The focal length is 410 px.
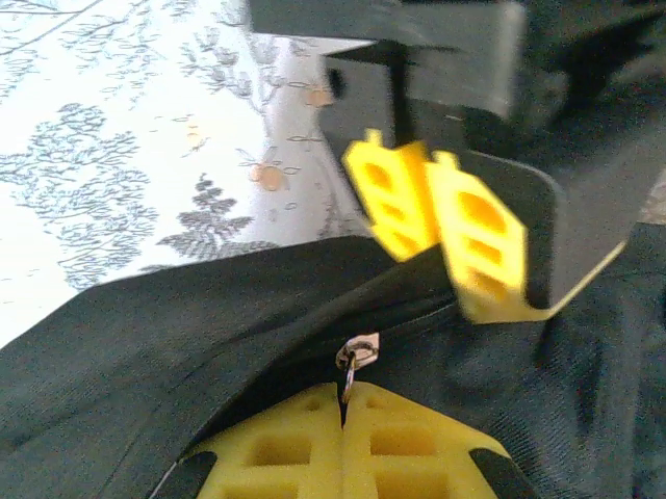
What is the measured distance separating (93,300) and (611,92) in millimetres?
177

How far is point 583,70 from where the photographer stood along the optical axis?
0.067 m

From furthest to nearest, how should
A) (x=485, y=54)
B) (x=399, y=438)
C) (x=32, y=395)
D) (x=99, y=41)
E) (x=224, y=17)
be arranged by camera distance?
(x=224, y=17) > (x=99, y=41) > (x=32, y=395) > (x=399, y=438) > (x=485, y=54)

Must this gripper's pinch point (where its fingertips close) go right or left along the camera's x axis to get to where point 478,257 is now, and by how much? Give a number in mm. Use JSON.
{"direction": "right", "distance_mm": 28}

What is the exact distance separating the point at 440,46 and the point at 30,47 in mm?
173

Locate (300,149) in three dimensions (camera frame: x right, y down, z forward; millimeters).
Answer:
(-20, -56, 226)

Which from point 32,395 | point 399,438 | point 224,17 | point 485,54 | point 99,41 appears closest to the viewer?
point 485,54

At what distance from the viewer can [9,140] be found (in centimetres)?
15.0

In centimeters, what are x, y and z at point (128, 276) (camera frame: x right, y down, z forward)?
(-8.8, 1.1, 17.2)

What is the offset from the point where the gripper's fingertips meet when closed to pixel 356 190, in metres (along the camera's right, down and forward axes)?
(0.004, -0.050, 0.009)

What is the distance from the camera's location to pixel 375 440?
7.0cm

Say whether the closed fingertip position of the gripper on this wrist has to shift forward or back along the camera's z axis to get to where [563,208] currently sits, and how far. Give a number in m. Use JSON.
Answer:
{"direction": "back", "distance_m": 0.032}

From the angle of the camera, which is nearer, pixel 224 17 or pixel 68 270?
pixel 68 270

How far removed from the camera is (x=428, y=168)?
0.245 feet

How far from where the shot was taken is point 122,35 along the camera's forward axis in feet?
0.568

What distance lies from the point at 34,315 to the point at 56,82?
91 mm

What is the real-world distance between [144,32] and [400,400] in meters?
0.188

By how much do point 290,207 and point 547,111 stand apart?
6.64 inches

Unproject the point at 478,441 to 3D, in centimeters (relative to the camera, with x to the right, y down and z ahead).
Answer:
(2.3, 3.1, 6.5)

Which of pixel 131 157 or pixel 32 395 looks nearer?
pixel 32 395

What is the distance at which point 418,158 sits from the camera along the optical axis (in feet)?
0.259

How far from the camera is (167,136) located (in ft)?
0.601

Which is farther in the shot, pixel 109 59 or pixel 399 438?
pixel 109 59

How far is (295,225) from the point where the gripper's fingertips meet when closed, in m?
0.140

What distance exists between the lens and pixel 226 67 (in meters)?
0.201

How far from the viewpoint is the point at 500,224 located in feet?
0.240

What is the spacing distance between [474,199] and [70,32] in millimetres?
176
